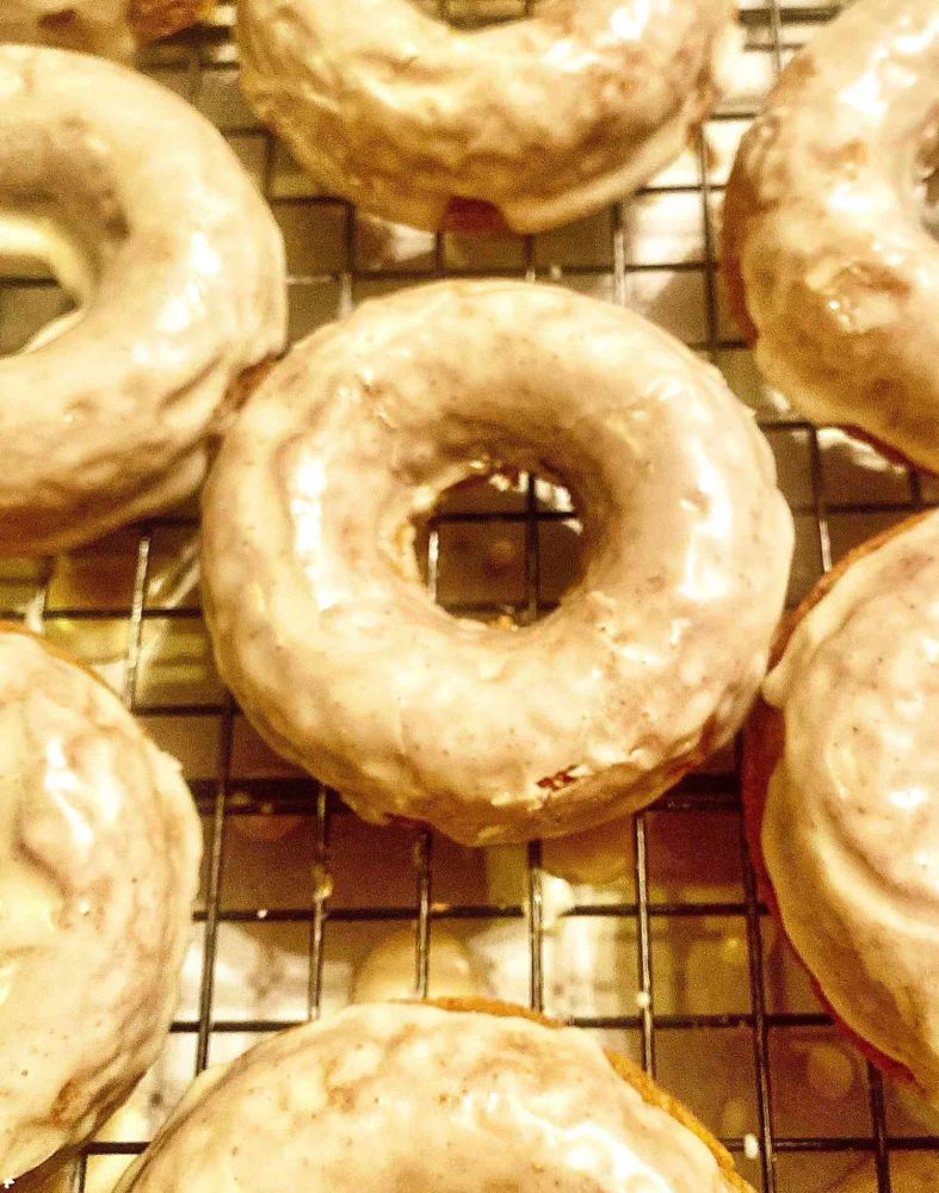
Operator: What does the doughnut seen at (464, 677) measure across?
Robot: 8.2 cm.
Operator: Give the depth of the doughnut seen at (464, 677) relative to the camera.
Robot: 26.9 cm.
